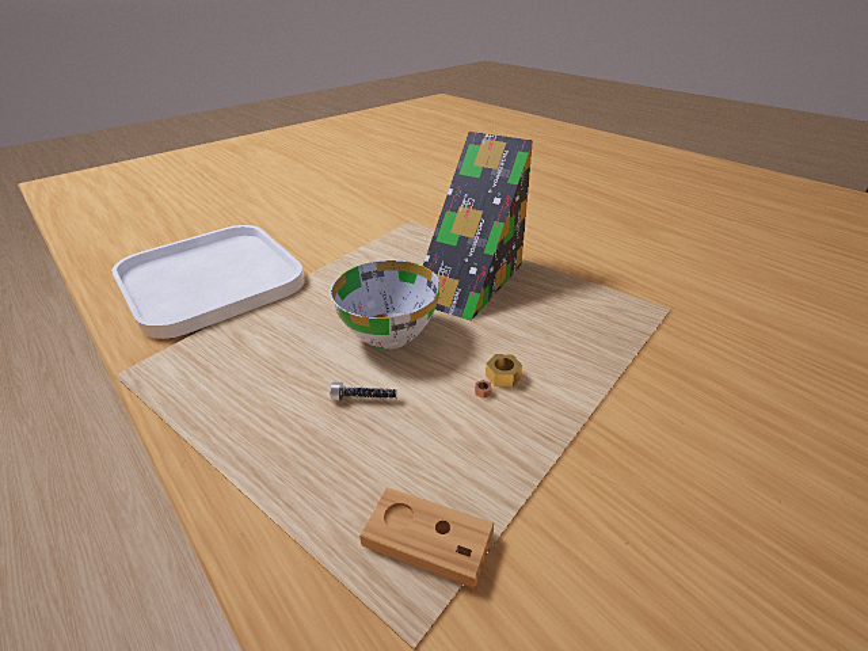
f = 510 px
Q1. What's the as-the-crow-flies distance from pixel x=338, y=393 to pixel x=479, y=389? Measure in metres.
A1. 0.111

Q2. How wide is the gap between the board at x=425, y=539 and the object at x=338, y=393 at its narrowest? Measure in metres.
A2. 0.084

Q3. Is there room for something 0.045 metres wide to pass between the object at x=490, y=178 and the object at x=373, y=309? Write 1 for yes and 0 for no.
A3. 0

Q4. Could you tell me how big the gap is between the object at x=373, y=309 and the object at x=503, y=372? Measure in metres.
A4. 0.063

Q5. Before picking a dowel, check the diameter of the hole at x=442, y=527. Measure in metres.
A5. 0.009

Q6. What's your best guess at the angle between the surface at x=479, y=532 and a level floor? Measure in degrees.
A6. 0

